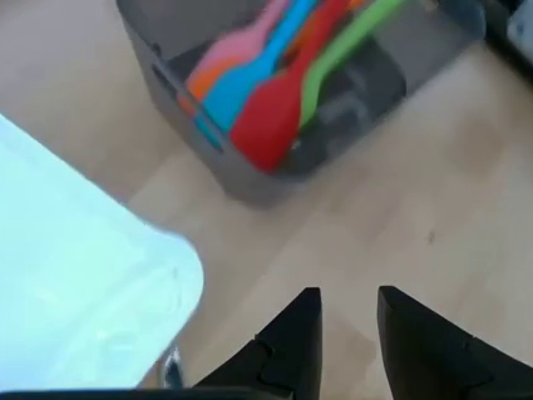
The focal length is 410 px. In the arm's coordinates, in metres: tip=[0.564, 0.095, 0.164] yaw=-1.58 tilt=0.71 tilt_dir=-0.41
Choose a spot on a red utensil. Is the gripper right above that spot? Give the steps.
Red utensil: pixel (269, 121)
Going straight down, the gripper lands at: (244, 331)
Gap right in the image ~ 0.003 m
Gap up in the image ~ 0.127 m
Image right, in the arm's axes = (cos(yaw), sin(yaw)) = (cos(-1.58), sin(-1.58)) = (-0.009, -1.000)
Image up, in the arm's axes = (-sin(yaw), cos(yaw)) = (1.000, -0.009)
Move = gap right * image right + gap up * image up = 0.003 * (-0.009, -1.000) + 0.127 * (1.000, -0.009) = (0.127, -0.004) m
Goal = tip + move = (0.564, 0.095) + (0.127, -0.004) = (0.691, 0.091) m
Length of the move = sqrt(0.127**2 + (-0.004)**2) = 0.127 m
Lined up (within 0.02 m)? 0.127 >= 0.02, so no
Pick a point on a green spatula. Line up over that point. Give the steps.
Green spatula: pixel (326, 67)
Going straight down, the gripper lands at: (244, 331)
Gap right in the image ~ 0.035 m
Gap up in the image ~ 0.164 m
Image right, in the arm's axes = (cos(yaw), sin(yaw)) = (cos(-1.58), sin(-1.58)) = (-0.009, -1.000)
Image up, in the arm's axes = (-sin(yaw), cos(yaw)) = (1.000, -0.009)
Move = gap right * image right + gap up * image up = 0.035 * (-0.009, -1.000) + 0.164 * (1.000, -0.009) = (0.164, -0.036) m
Goal = tip + move = (0.564, 0.095) + (0.164, -0.036) = (0.728, 0.059) m
Length of the move = sqrt(0.164**2 + (-0.036)**2) = 0.168 m
Lined up before the move (within 0.02 m)? 0.168 >= 0.02, so no
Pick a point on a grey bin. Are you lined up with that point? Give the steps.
Grey bin: pixel (429, 31)
Going straight down, the gripper lands at: (244, 331)
Gap right in the image ~ 0.111 m
Gap up in the image ~ 0.207 m
Image right, in the arm's axes = (cos(yaw), sin(yaw)) = (cos(-1.58), sin(-1.58)) = (-0.009, -1.000)
Image up, in the arm's axes = (-sin(yaw), cos(yaw)) = (1.000, -0.009)
Move = gap right * image right + gap up * image up = 0.111 * (-0.009, -1.000) + 0.207 * (1.000, -0.009) = (0.206, -0.113) m
Goal = tip + move = (0.564, 0.095) + (0.206, -0.113) = (0.770, -0.018) m
Length of the move = sqrt(0.206**2 + (-0.113)**2) = 0.235 m
Lined up (within 0.02 m)? 0.235 >= 0.02, so no
